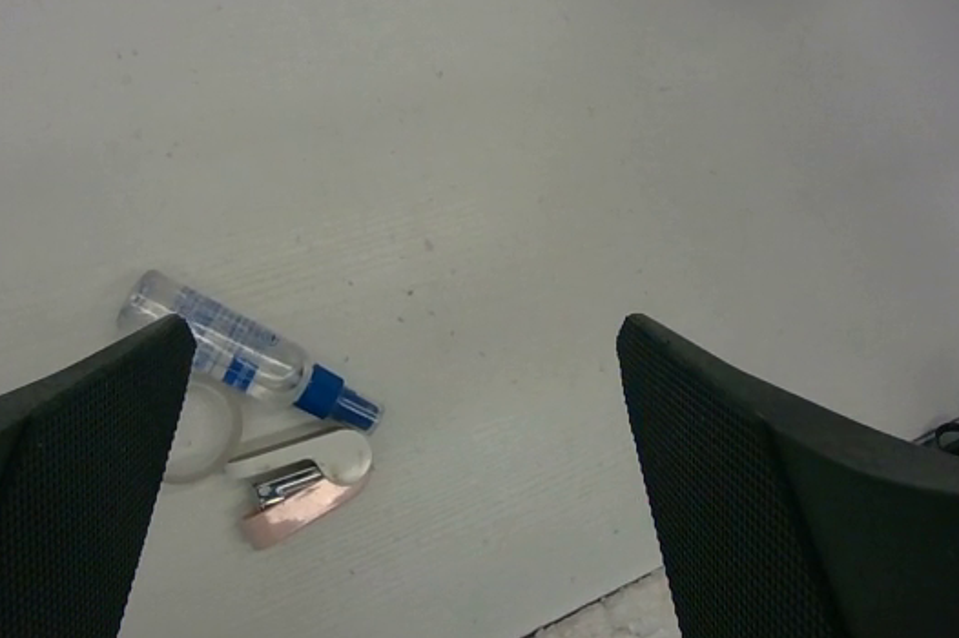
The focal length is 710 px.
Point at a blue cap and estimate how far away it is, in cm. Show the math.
Position in the image: (325, 396)
Edges: (307, 386), (375, 420)
Apparent span = √((375 - 307)² + (420 - 386)²) = 76 px
True span ≈ 3.7 cm
Depth = focal length · true span / apparent span = 710 · 3.7 / 76 = 34.6 cm
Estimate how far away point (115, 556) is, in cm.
11.2
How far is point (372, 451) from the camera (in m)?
0.361
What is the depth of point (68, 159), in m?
0.347
